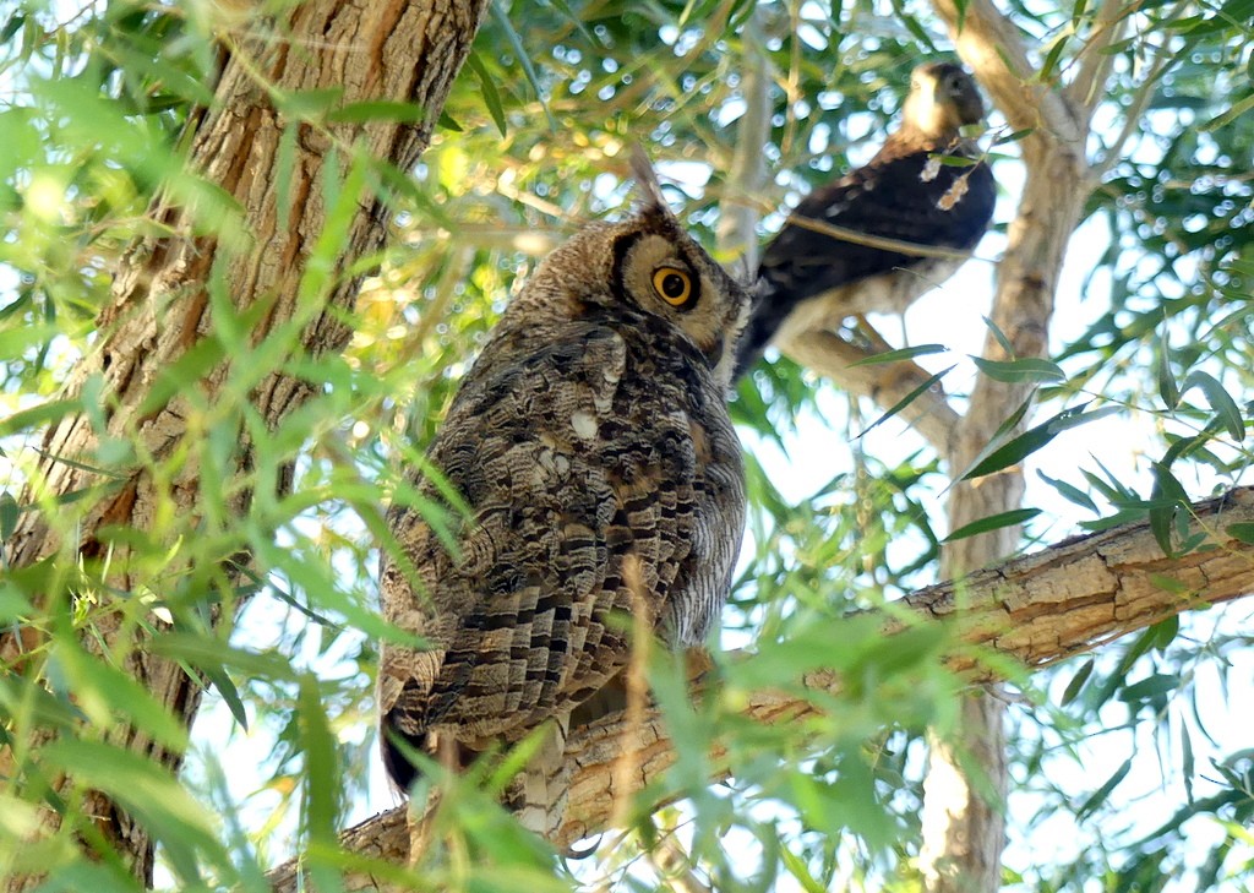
So how far away from us is the great horned owl near (570, 494) in this picture? A rough figure will do.

1.4 m

What's the depth of the surface at (486, 700) in this frame? A rough figure will do.

1.3 m

Find the distance between the surface at (481, 636) and the camera. A rough figure will do.

1.3 m

Please verify whether the lens is less than 2.6 m from the surface at (554, 398). Write 1 for yes and 0 for no.

1

Where along the depth axis is the surface at (1214, 565), counting from the camera? A rough figure will do.

1.4 m

Give the 3D distance separating the surface at (554, 398) and the great horned owl near (570, 494). A rough figure will do.

0.1 m

